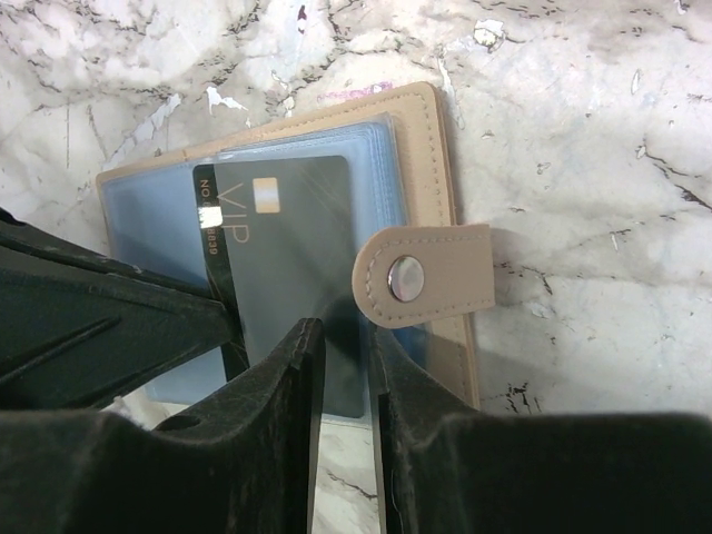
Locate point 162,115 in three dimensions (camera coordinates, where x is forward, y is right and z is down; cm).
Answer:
(19.2, -7.6, -6.0)

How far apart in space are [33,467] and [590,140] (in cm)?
12.4

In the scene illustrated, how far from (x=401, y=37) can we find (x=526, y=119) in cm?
4.4

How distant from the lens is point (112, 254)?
8.04 inches

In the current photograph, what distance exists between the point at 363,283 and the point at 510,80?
6.9 centimetres

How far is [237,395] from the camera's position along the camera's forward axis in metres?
0.087

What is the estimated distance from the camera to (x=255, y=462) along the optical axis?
0.062 metres

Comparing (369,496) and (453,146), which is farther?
(369,496)

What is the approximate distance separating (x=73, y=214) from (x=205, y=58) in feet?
0.370

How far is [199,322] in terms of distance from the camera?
0.532 feet

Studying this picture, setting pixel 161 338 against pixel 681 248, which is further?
pixel 161 338

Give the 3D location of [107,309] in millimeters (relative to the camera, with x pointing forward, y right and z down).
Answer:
(153, -79, 14)

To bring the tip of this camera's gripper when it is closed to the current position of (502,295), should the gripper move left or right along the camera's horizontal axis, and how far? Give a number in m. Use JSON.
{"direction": "right", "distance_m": 0.044}

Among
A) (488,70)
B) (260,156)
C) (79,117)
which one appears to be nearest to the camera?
(488,70)

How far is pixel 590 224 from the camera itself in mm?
120

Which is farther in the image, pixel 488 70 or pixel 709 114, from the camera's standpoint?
pixel 488 70

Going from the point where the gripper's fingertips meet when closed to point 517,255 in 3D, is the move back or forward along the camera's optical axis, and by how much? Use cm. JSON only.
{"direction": "back", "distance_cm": 1.9}

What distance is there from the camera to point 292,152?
5.86 inches

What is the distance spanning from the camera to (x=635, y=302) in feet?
0.385

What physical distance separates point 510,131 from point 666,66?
0.037 m

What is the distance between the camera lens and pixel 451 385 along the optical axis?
14.2cm

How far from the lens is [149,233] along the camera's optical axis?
0.189 m

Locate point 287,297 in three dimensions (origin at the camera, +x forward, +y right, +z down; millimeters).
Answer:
(160, -22, 10)

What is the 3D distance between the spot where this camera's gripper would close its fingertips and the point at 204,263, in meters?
0.061

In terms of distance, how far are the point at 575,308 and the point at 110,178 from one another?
17.8 cm

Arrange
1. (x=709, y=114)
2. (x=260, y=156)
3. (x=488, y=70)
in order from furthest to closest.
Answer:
1. (x=260, y=156)
2. (x=488, y=70)
3. (x=709, y=114)

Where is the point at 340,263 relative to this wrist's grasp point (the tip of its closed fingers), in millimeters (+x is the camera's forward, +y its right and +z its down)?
(0, -1, -21)
